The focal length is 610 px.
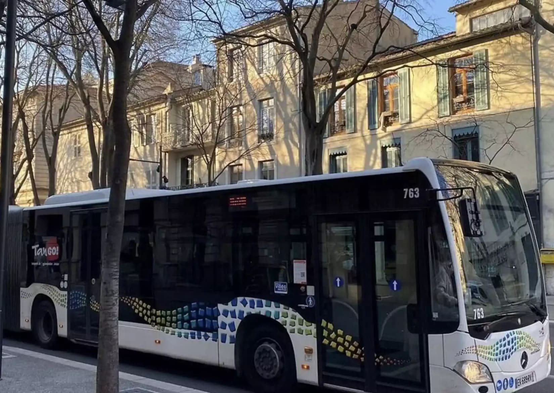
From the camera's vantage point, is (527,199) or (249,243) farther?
(527,199)

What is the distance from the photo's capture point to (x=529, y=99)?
21.8 meters

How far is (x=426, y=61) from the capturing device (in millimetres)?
24531

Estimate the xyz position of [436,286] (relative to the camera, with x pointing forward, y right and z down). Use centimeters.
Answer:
(640, 167, 94)

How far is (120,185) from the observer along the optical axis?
19.4 feet

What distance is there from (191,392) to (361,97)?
20.8m

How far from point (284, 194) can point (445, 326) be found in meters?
2.82

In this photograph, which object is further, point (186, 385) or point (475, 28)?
point (475, 28)

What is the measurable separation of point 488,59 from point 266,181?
55.8ft

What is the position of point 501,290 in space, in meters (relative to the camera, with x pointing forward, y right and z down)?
(6.57, 2.40, 1.01)

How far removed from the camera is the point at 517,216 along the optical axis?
712 centimetres

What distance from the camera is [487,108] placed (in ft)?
73.9

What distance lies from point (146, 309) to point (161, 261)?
833 millimetres

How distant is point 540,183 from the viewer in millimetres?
21312

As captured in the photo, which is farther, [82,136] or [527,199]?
[82,136]

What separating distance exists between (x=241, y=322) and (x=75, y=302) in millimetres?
4267

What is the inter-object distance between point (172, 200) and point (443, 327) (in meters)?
4.94

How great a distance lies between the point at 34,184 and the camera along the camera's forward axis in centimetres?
3000

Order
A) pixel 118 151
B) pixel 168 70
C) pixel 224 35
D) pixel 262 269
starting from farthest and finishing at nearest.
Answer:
pixel 168 70
pixel 224 35
pixel 262 269
pixel 118 151

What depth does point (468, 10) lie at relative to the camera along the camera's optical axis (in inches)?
966

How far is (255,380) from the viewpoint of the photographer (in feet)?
27.3

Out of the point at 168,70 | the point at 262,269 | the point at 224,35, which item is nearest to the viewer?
the point at 262,269

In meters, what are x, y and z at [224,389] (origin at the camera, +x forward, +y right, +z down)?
(8.62, -0.73, 2.71)
